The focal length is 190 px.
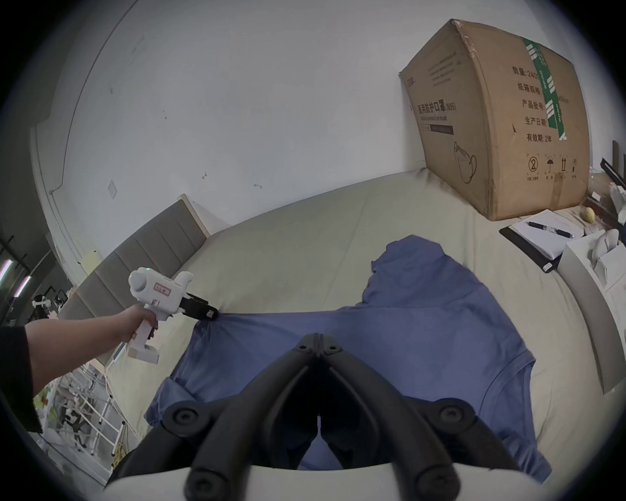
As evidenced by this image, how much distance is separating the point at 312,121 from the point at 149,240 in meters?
1.124

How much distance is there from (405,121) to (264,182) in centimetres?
82.4

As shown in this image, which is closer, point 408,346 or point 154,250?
point 408,346

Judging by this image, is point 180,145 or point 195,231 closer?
point 180,145

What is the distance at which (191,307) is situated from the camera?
0.350 metres

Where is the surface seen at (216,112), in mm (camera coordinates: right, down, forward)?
(-555, -794, 837)

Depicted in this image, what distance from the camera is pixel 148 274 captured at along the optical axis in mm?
276

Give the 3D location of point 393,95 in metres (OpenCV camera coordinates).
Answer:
(0.374, -0.733, 0.669)

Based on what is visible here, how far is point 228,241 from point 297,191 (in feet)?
1.536

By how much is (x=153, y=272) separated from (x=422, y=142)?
1.128 metres

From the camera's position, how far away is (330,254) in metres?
0.496

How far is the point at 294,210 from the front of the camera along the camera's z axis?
93.4 cm

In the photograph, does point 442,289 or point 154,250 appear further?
point 154,250

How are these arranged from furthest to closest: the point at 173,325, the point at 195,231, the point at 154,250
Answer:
the point at 195,231
the point at 154,250
the point at 173,325

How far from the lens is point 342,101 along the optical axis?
740 mm

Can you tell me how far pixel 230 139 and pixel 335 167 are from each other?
0.621 meters

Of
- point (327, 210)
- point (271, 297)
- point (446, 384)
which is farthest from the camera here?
point (327, 210)

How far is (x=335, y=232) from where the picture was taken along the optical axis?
588mm

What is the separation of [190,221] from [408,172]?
141.8 cm

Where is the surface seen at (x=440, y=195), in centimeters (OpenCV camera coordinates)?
(42.4, -18.5, 53.7)

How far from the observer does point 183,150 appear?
997 mm

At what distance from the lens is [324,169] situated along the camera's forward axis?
95.7 centimetres

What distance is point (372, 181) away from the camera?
2.903 feet
